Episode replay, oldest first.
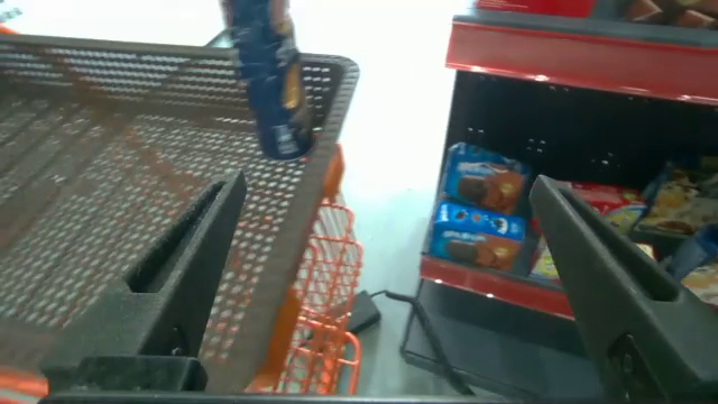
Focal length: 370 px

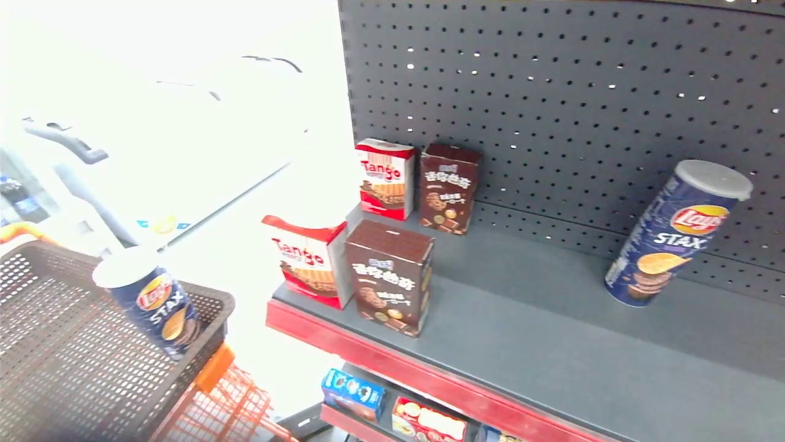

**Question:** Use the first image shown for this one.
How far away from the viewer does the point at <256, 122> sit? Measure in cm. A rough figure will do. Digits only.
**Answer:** 35

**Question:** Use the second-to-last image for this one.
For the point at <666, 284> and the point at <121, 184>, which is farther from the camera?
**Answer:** point at <121, 184>

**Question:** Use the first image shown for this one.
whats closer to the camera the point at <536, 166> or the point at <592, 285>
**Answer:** point at <592, 285>

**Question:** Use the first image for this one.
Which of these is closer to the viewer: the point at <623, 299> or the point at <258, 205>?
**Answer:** point at <623, 299>

